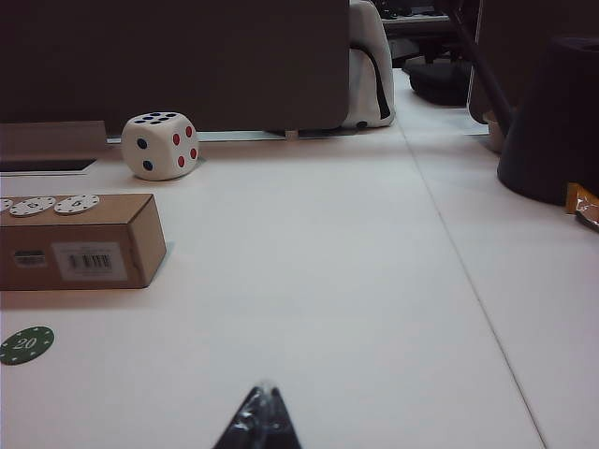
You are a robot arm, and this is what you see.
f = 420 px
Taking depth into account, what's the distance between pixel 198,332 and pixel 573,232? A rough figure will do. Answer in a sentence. The segment joining pixel 198,332 and pixel 573,232 has a length of 386 millimeters.
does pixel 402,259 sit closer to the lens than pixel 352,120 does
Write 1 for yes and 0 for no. 1
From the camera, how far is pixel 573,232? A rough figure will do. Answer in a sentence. The camera is separated from pixel 573,232 by 445 millimeters.
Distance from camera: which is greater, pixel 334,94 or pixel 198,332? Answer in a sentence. Between pixel 334,94 and pixel 198,332, the greater distance from the camera belongs to pixel 334,94.
